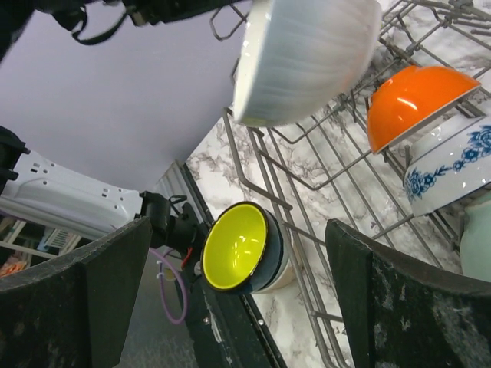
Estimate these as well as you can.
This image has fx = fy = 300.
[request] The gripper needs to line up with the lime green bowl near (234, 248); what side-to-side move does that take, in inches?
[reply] left by 0.5in
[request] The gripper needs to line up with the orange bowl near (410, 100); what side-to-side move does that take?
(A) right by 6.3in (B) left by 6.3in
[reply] (A) right by 6.3in
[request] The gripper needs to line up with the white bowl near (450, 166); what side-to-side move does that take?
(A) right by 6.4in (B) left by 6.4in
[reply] (A) right by 6.4in
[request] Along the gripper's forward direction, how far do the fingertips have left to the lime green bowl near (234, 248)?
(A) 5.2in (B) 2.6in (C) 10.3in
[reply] (A) 5.2in
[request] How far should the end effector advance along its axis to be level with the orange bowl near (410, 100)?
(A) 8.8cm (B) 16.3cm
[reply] (B) 16.3cm
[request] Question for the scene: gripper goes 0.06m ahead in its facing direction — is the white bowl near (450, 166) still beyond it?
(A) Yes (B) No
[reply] (A) Yes
